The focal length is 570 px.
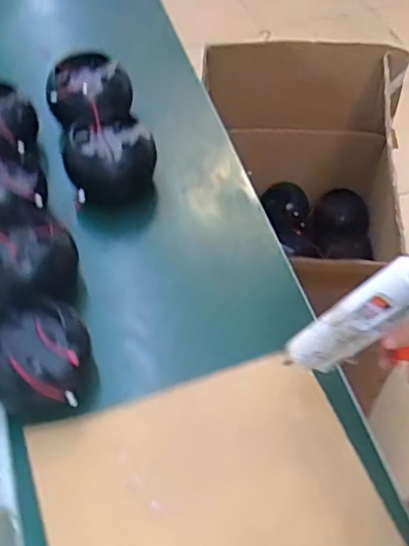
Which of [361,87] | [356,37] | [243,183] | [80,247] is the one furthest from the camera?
[356,37]

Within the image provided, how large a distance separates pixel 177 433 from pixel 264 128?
0.96 meters

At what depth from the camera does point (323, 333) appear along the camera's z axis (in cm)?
56.4

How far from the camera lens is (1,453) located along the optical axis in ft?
1.97

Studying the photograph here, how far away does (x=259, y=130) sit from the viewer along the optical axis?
1.40 m

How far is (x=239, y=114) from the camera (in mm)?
1374

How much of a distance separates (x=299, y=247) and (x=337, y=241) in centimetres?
10.3

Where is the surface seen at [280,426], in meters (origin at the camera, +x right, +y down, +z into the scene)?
(0.084, 0.170, 0.610)

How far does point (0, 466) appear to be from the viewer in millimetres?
595

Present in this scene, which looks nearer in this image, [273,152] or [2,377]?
[2,377]

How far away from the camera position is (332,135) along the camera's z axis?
140.4cm

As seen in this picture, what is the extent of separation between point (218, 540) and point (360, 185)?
44.89 inches

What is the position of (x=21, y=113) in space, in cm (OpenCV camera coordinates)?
(-26.8, -22.9, 86.1)

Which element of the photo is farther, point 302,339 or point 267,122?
point 267,122

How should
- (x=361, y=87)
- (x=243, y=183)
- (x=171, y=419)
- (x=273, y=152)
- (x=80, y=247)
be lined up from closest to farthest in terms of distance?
(x=171, y=419)
(x=80, y=247)
(x=243, y=183)
(x=361, y=87)
(x=273, y=152)

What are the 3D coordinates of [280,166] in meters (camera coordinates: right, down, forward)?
(0.193, -0.262, 1.475)

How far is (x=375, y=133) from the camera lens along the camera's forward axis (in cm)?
139.5

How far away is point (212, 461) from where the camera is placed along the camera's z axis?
0.59m

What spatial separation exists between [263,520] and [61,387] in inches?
9.92

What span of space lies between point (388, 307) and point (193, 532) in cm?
29.7

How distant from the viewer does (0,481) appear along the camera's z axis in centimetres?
58.7

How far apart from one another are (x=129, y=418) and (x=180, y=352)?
18.0cm
